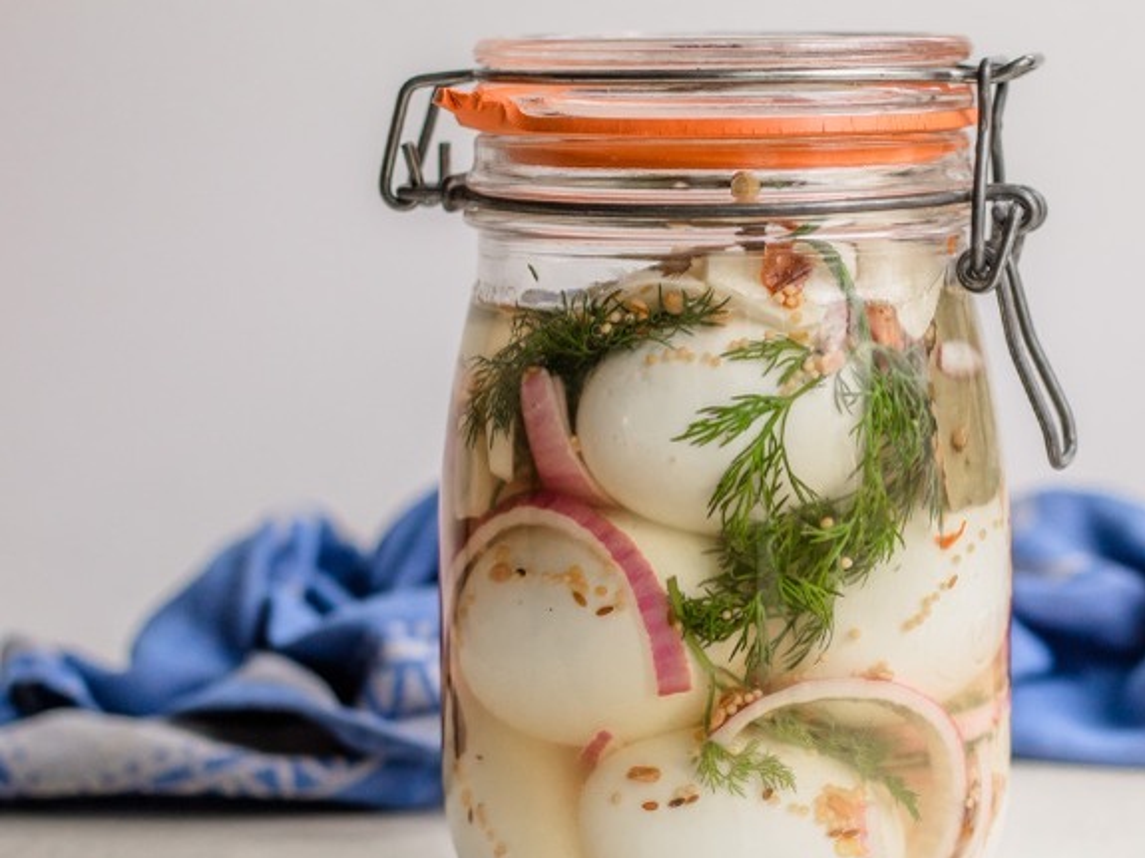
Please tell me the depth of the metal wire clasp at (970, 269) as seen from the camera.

I'd estimate 27.3 inches.

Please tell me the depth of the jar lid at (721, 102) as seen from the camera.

I'd estimate 26.7 inches.

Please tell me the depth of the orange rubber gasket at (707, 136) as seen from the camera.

I'd estimate 26.1 inches.

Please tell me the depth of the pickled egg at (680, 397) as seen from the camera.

I'd estimate 26.1 inches.

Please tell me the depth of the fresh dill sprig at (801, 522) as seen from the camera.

I'd estimate 26.3 inches.

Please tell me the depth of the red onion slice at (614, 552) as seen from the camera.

I'd estimate 26.4 inches.

